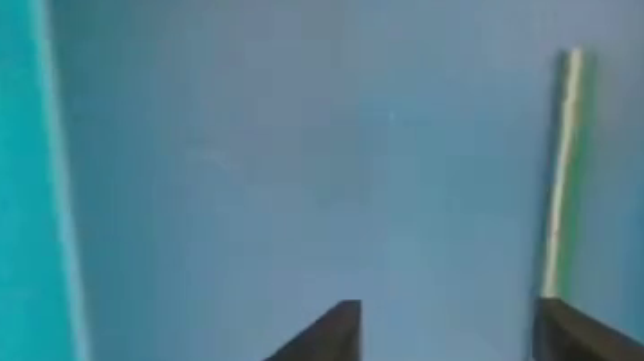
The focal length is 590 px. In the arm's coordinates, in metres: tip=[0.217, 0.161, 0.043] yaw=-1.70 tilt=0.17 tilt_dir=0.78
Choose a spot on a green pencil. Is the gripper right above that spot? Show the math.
Green pencil: at (554, 221)
Going straight down, the gripper lands at: (455, 249)
Error right in the picture ≈ 0.025 m
Error up in the picture ≈ 0.008 m
Picture right, in the arm's axes = (cos(yaw), sin(yaw)) = (cos(-1.70), sin(-1.70)) = (-0.129, -0.992)
Picture up, in the arm's axes = (-sin(yaw), cos(yaw)) = (0.992, -0.129)
Move = error right × picture right + error up × picture up = 0.025 × (-0.129, -0.992) + 0.008 × (0.992, -0.129) = (0.005, -0.026) m
New position = tip + move = (0.217, 0.161) + (0.005, -0.026) = (0.222, 0.135) m
Distance to move = √(0.005² + (-0.026)²) = 0.026 m
Lined up (within 0.02 m)? 0.026 ≥ 0.02, so no
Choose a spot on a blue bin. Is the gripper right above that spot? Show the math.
Blue bin: at (172, 111)
Going straight down, the gripper lands at: (455, 249)
Error right in the picture ≈ -0.075 m
Error up in the picture ≈ 0.036 m
Picture right, in the arm's axes = (cos(yaw), sin(yaw)) = (cos(-1.70), sin(-1.70)) = (-0.129, -0.992)
Picture up, in the arm's axes = (-sin(yaw), cos(yaw)) = (0.992, -0.129)
Move = error right × picture right + error up × picture up = -0.075 × (-0.129, -0.992) + 0.036 × (0.992, -0.129) = (0.045, 0.070) m
New position = tip + move = (0.217, 0.161) + (0.045, 0.070) = (0.262, 0.231) m
Distance to move = √(0.045² + 0.070²) = 0.083 m
Lined up (within 0.02 m)? 0.083 ≥ 0.02, so no
